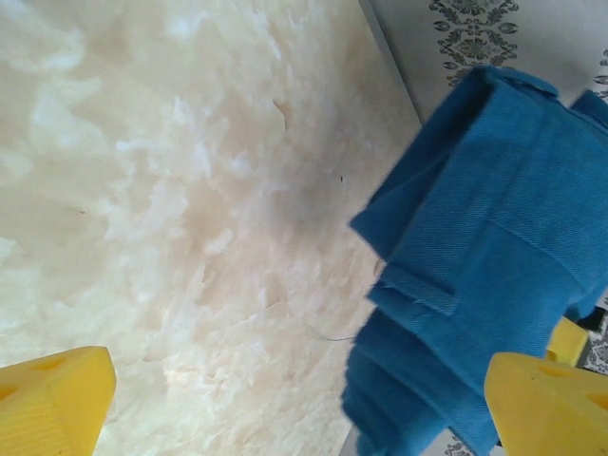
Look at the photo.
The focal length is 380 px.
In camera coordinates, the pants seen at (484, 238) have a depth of 22.5 cm.
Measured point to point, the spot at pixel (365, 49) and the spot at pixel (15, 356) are 33.0 cm apart.
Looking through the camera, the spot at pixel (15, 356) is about 18.0 cm away.
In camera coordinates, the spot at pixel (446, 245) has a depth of 22.6 cm.
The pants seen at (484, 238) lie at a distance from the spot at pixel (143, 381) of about 24.1 cm.
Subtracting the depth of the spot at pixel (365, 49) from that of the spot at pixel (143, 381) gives -7.3 cm.
